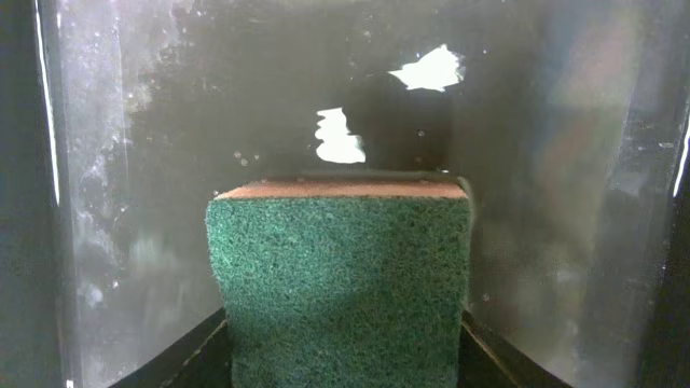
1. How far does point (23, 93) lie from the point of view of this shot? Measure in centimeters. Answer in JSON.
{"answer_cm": 9.8}
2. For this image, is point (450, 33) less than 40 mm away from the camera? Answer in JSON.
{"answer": false}
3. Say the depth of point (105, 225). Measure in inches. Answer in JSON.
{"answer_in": 4.3}
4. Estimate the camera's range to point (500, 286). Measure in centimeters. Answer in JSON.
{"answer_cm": 9.7}
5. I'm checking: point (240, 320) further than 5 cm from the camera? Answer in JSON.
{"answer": true}
